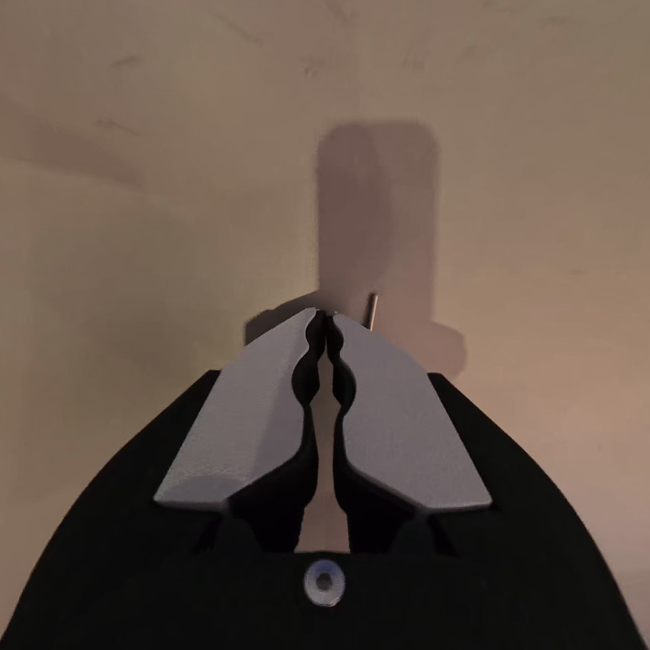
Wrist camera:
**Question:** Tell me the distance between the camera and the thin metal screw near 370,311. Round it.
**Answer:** 15 cm.

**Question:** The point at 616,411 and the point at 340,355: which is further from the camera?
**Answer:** The point at 616,411.

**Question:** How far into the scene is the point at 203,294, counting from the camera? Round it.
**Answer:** 15 cm.

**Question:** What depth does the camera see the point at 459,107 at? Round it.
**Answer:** 14 cm.

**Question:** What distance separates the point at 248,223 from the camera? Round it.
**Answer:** 15 cm.

